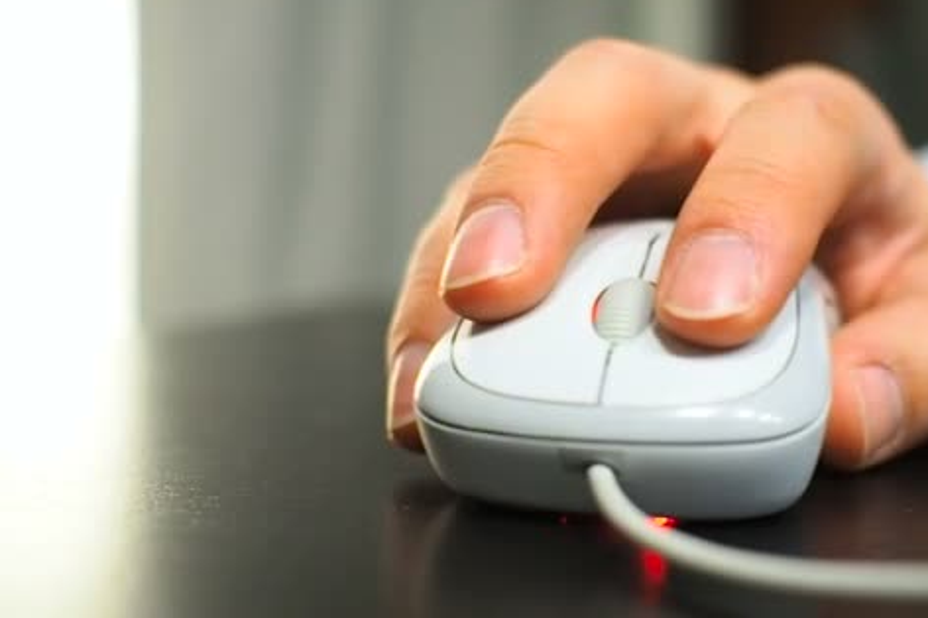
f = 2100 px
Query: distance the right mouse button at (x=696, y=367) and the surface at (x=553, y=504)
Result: 2.8 centimetres
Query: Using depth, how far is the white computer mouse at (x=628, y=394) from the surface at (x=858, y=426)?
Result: 4.7 centimetres
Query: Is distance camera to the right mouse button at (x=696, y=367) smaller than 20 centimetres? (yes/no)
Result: No
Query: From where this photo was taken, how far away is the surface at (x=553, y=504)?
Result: 29.1 centimetres
